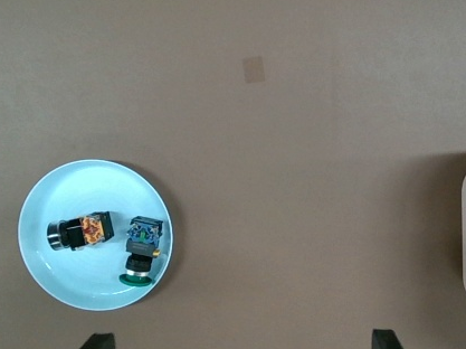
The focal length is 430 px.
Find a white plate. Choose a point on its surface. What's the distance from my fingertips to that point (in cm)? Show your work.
Where the fingertips would meet: at (246, 340), depth ≈ 16.4 cm
White plate: at (81, 277), depth ≈ 54.1 cm
Ahead = object depth − fingertip depth = 54.1 − 16.4 = 37.7 cm
Right of the fingertips ≈ -23.2 cm
Down from the fingertips ≈ 6.6 cm
Total distance = √(ahead² + right² + down²) = √(37.7² + (-23.2)² + 6.6²) = 44.8 cm
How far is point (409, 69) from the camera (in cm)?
51.7
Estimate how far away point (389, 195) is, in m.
0.533
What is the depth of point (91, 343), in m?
0.140
